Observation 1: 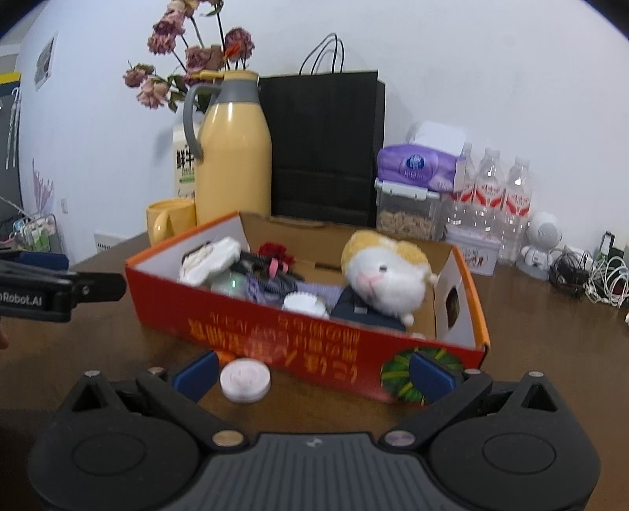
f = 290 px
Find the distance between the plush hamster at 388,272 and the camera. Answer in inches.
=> 9.0 inches
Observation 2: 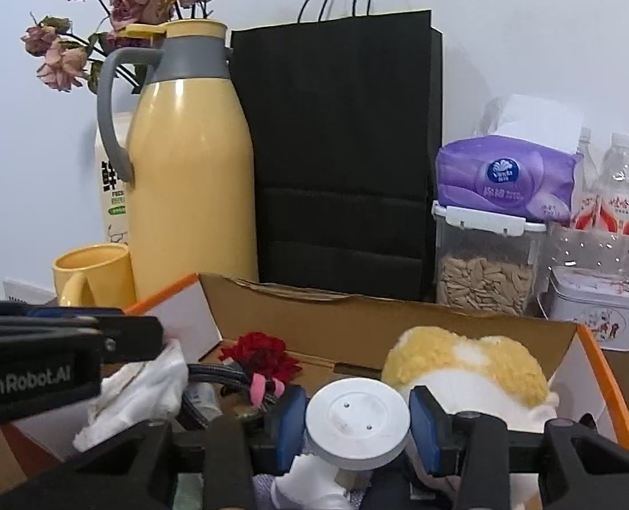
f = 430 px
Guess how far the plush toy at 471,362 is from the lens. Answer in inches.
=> 7.6 inches
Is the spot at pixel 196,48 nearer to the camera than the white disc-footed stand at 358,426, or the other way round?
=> the white disc-footed stand at 358,426
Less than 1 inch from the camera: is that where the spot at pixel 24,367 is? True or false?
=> false
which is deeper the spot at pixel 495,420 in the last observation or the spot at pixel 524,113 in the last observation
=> the spot at pixel 524,113 in the last observation
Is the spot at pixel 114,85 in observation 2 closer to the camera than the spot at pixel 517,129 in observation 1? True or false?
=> false
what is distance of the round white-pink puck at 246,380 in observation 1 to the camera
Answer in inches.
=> 8.4 inches
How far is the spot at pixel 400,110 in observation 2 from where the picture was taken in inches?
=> 15.8 inches
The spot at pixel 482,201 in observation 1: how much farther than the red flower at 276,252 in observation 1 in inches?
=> 3.5 inches
